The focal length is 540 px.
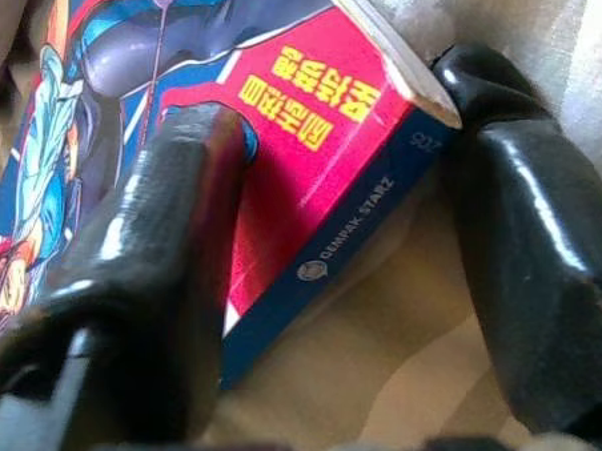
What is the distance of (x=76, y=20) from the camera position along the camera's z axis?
181 mm

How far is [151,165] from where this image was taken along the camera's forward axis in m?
0.070

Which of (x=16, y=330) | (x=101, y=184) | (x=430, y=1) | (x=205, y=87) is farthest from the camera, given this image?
(x=101, y=184)

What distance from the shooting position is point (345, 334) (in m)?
0.103

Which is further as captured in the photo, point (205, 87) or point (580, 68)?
point (205, 87)

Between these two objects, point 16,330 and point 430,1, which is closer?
point 16,330

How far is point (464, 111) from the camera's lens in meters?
0.081

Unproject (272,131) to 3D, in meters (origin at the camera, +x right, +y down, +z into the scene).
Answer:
(-0.006, -0.018, 0.100)

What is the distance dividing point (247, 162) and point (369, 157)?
2.9 cm

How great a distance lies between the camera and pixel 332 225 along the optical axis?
0.089m

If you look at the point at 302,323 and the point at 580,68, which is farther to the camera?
the point at 302,323

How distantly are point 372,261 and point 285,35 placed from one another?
0.047 metres

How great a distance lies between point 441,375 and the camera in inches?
3.68

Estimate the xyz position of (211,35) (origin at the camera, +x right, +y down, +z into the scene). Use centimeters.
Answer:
(-2.2, -4.7, 12.9)

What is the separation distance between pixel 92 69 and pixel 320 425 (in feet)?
0.432

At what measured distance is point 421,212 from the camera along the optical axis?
9.1 centimetres

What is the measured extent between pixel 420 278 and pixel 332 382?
0.029 meters

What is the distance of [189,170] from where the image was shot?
70mm

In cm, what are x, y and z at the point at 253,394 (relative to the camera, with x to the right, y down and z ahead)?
(-1.0, 3.6, 11.8)

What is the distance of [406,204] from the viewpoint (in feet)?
0.304

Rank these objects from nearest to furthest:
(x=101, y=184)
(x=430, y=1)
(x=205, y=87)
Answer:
(x=430, y=1), (x=205, y=87), (x=101, y=184)
